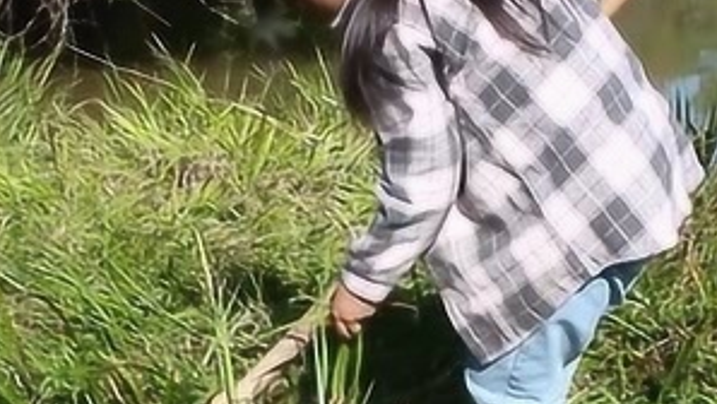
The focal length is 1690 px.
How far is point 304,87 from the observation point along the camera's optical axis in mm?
6419

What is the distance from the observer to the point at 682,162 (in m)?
2.72

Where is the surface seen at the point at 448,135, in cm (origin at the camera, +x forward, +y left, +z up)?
(255, -14, 10)

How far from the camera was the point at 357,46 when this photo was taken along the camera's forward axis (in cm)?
252

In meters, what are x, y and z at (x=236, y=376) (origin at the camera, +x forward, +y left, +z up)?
(3.45, 0.25, -0.36)

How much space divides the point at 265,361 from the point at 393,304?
0.89m

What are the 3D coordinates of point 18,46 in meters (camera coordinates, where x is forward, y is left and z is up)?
(8.64, 1.72, 0.78)

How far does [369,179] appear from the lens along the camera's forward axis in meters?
5.20

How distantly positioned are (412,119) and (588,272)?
36 cm

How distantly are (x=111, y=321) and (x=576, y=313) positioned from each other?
1438 mm

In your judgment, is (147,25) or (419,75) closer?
(419,75)

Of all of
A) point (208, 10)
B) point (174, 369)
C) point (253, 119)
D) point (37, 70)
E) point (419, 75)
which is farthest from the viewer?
point (208, 10)

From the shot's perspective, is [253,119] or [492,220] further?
[253,119]

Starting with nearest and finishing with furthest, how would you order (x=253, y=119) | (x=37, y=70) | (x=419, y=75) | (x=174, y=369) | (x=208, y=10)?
1. (x=419, y=75)
2. (x=174, y=369)
3. (x=253, y=119)
4. (x=37, y=70)
5. (x=208, y=10)

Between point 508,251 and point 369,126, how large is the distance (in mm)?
291

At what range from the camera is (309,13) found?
2648 mm

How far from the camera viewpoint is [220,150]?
571cm

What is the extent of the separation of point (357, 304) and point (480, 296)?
198 mm

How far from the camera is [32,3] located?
935 centimetres

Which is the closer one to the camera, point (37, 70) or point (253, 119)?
point (253, 119)

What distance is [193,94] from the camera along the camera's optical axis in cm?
624

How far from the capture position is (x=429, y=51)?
2540 mm

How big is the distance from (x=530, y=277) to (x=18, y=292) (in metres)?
1.72
